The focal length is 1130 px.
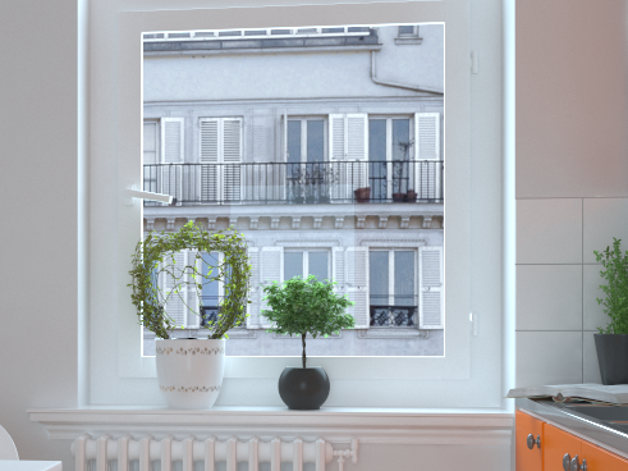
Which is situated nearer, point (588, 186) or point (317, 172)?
point (588, 186)

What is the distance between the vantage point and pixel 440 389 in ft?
11.6

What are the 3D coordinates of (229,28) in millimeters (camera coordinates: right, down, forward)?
(-268, -646, 3607)

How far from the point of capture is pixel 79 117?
346cm

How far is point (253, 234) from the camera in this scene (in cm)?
357

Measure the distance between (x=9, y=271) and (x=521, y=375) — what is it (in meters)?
1.54

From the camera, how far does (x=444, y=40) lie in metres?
3.60

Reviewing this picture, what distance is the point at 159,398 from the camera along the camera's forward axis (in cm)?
354

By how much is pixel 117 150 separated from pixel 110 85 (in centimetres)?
21

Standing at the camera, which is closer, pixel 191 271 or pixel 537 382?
pixel 537 382

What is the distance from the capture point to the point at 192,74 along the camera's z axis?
3.61 meters

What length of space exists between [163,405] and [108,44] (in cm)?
117

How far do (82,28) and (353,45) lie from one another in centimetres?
84

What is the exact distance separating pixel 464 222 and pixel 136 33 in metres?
1.18

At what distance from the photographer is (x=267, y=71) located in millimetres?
3607

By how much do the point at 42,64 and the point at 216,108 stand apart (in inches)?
21.9

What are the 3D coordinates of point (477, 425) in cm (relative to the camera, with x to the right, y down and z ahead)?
(47, 54, 329)

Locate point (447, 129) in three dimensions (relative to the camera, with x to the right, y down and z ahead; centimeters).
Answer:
(40, -32, 357)

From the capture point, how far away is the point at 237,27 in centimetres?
361

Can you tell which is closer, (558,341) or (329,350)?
(558,341)

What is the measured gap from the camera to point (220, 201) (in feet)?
11.7
